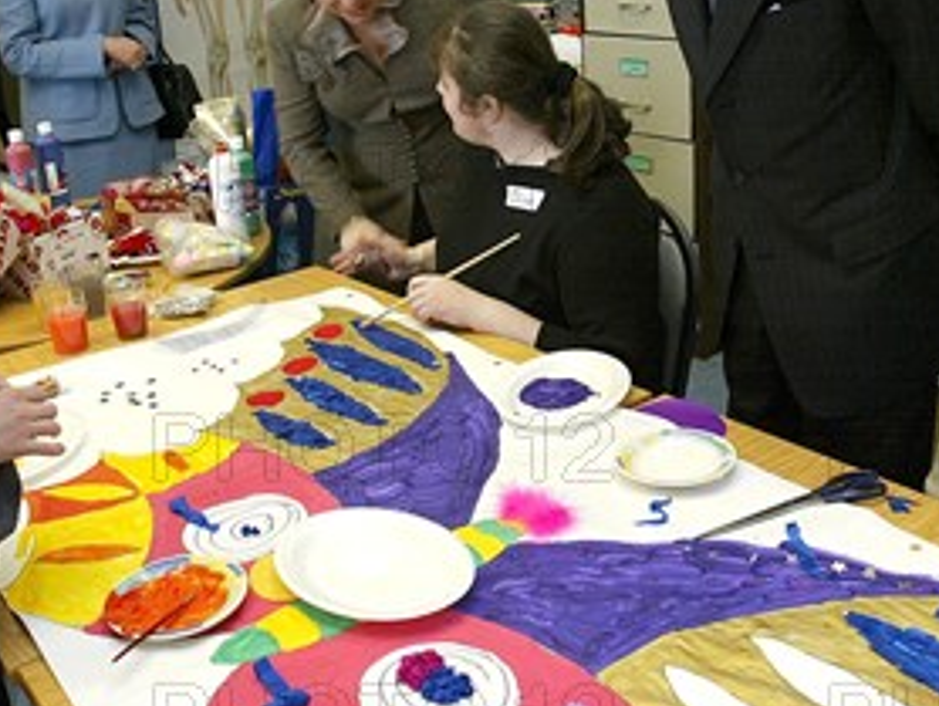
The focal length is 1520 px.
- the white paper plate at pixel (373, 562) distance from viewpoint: 1.6 m.
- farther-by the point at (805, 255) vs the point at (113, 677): 0.6 m.
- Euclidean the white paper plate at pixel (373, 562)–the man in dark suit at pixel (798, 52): 0.9 m.
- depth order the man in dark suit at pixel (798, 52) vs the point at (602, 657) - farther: The man in dark suit at pixel (798, 52).
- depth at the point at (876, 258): 2.0 m.
